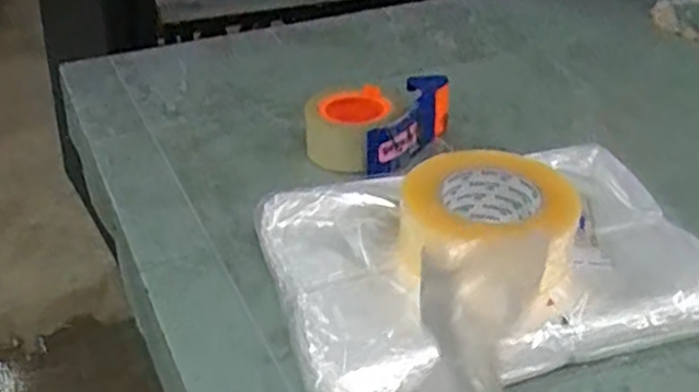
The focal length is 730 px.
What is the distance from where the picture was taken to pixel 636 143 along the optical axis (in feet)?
2.68

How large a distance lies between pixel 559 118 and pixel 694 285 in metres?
0.35

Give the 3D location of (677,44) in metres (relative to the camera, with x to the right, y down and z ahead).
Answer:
(0.496, -0.229, 1.108)

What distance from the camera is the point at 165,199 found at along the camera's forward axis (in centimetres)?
70.6

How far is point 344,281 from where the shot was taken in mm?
555

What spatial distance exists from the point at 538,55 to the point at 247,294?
23.77 inches

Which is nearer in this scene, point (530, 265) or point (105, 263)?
point (530, 265)

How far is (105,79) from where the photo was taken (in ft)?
3.37

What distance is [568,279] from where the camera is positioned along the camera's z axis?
1.801 ft

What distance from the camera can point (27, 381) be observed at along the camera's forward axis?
174.2 cm

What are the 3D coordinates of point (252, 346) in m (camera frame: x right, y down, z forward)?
(-0.072, 0.112, 0.543)

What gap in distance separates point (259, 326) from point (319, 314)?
6.1 centimetres

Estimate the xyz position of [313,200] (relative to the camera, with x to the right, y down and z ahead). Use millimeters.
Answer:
(-30, 4, 623)

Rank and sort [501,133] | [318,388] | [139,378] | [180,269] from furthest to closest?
1. [139,378]
2. [501,133]
3. [180,269]
4. [318,388]

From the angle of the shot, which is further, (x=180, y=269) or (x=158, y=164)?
(x=158, y=164)

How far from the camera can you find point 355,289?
54.2 cm

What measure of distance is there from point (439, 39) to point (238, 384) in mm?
718

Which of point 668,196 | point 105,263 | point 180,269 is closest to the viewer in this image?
point 180,269

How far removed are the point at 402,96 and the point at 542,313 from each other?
36.6 cm

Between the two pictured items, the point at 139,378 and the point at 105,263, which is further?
the point at 105,263

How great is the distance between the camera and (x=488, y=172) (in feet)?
1.94

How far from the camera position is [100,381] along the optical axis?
1.74 metres

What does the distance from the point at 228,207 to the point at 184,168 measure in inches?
4.24
